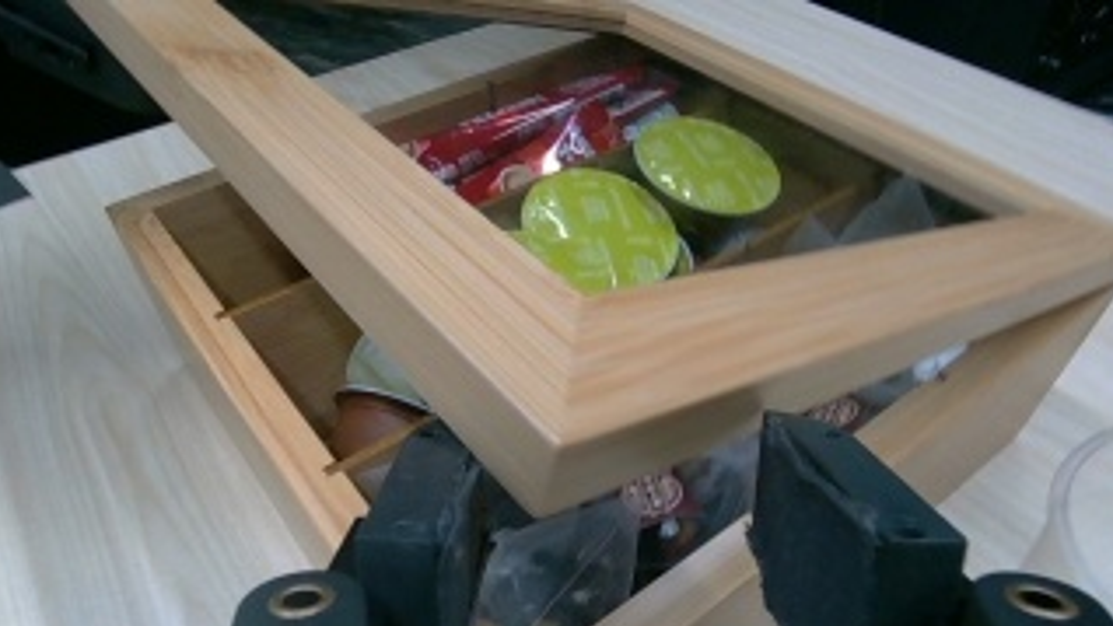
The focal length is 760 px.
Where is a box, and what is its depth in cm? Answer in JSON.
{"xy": [393, 253], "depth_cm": 11.0}
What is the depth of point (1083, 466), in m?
0.15
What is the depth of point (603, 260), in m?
0.24
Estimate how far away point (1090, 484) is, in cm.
16.3
